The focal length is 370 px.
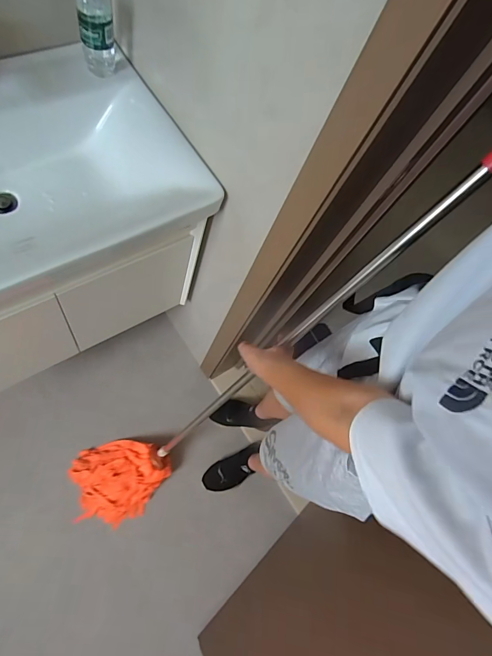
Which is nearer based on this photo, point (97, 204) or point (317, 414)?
point (317, 414)

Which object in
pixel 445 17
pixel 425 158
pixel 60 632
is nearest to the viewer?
pixel 445 17

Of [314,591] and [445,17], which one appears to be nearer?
[445,17]

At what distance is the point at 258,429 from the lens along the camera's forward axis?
1412 millimetres

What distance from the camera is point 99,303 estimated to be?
102.5 cm

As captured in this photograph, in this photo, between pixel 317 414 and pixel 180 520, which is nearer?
pixel 317 414

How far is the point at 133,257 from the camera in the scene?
84.1 cm

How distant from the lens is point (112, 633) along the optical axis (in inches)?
43.27

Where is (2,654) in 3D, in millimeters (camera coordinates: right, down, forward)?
(-796, 1069, 1044)

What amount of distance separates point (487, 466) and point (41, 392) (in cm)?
144.7

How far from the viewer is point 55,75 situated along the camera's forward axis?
80.5 cm

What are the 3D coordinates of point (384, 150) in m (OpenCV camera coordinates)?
(0.205, -0.264, 0.611)

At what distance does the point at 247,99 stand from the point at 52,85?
0.451m

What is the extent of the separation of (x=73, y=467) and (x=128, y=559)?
1.241ft

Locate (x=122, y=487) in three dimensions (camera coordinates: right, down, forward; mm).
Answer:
(-425, 549, 1176)

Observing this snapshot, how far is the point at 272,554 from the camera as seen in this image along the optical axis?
1096 millimetres

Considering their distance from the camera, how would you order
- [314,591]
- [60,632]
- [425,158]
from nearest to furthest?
[425,158] < [314,591] < [60,632]

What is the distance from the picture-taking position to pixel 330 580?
2.654ft

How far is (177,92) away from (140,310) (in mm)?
581

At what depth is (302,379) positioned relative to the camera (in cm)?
50.4

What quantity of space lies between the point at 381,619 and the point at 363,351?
0.527 m

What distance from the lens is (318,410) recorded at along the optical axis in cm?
44.1

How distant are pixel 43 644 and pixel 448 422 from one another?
151.3 cm
